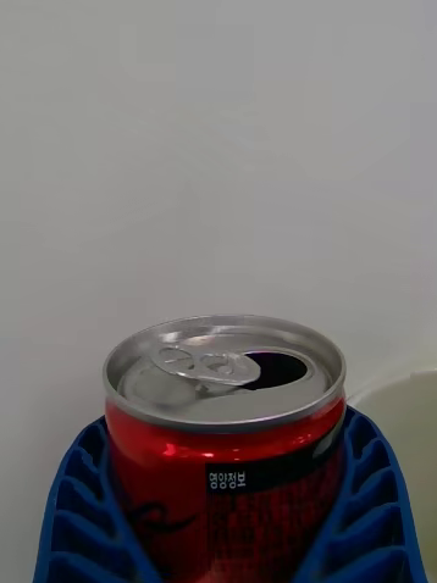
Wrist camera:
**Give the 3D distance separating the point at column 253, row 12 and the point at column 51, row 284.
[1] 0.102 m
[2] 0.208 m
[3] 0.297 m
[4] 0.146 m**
[4]

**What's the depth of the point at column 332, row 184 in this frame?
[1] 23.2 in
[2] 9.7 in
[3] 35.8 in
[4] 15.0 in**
[2]

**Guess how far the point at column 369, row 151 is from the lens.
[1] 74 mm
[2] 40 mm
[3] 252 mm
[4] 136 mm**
[3]

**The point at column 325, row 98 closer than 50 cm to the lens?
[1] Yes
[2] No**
[1]

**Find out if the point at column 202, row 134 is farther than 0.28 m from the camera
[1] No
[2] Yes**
[1]

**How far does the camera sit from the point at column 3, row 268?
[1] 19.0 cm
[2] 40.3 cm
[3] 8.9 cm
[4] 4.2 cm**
[1]

